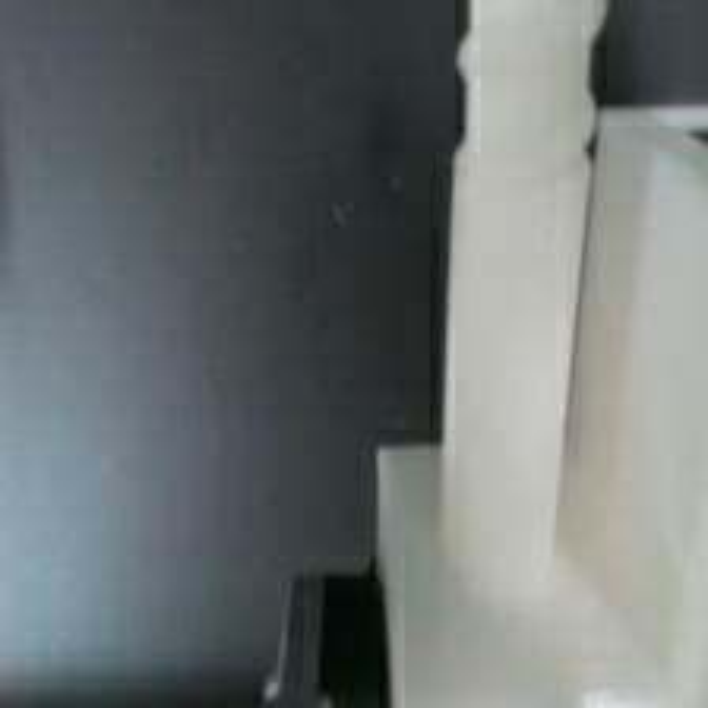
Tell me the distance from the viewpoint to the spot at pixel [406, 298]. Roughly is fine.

It's 13 cm away.

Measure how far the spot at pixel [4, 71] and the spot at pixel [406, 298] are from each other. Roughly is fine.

My estimate is 11 cm.

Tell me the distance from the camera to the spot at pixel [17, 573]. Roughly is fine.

Estimated at 16 cm.

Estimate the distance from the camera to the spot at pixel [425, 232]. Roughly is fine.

Roughly 13 cm from the viewpoint.

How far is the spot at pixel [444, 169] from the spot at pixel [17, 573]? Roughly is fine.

Somewhere around 15 cm.

